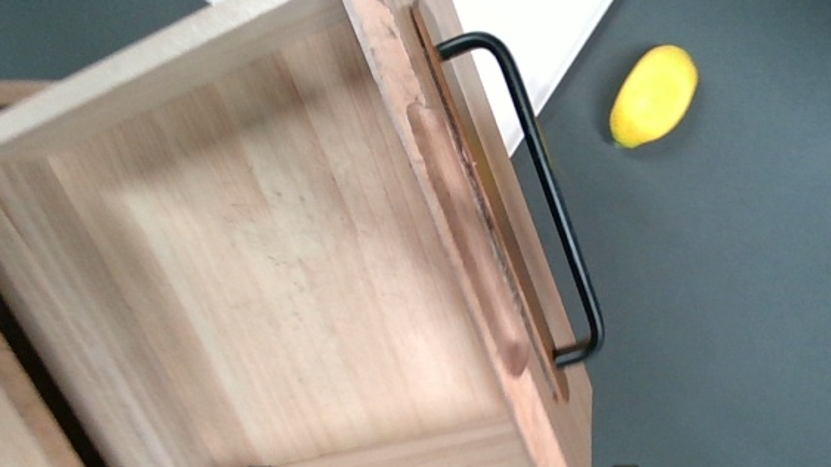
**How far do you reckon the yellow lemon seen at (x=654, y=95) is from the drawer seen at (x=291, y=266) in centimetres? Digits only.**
30.2

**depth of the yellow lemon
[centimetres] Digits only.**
44.3

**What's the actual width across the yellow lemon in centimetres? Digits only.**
5.6

